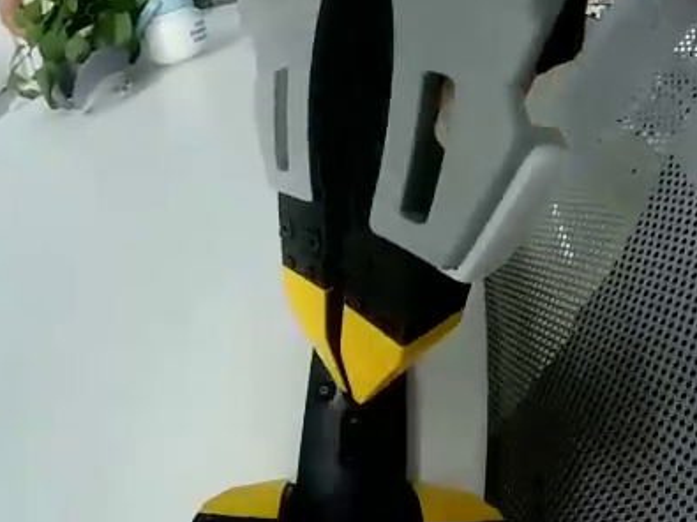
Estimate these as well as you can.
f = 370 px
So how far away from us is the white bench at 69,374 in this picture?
approximately 147 mm
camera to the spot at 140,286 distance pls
approximately 186 mm
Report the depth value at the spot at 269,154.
approximately 100 mm
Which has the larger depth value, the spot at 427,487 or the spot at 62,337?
the spot at 62,337
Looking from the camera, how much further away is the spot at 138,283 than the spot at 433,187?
approximately 117 mm
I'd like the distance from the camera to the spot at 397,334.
approximately 87 mm
